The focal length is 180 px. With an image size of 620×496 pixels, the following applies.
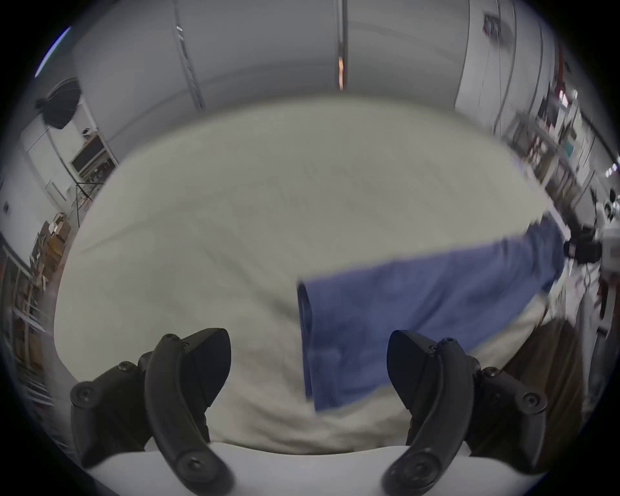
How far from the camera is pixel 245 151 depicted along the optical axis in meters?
0.339

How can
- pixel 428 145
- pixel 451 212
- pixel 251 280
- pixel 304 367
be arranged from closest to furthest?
pixel 304 367, pixel 251 280, pixel 451 212, pixel 428 145

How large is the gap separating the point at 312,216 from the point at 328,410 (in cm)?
23.5

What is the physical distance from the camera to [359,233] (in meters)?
0.234

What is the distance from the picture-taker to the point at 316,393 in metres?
0.145

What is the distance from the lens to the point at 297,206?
0.843 ft

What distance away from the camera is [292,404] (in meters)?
0.145

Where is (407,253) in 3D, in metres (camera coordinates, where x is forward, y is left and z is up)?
(0.218, -0.127, -0.006)

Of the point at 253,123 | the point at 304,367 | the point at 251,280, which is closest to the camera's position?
the point at 304,367

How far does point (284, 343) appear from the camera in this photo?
7.04 inches

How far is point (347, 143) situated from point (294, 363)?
1.285 feet

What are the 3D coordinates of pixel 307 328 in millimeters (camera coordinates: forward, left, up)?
(177, 3, -82)

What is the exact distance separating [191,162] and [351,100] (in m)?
0.585

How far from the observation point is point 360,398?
14.3 cm

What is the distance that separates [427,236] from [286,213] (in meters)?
0.205

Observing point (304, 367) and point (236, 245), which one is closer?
point (304, 367)

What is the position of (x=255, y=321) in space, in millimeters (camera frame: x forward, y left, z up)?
(189, 61, -81)

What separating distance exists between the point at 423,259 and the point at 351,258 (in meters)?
0.098

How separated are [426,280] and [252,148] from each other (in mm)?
397

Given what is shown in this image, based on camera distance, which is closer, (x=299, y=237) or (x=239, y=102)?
(x=299, y=237)

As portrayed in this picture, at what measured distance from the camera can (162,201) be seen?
284 millimetres

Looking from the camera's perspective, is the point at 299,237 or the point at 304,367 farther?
the point at 299,237

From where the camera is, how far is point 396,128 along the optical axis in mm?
393
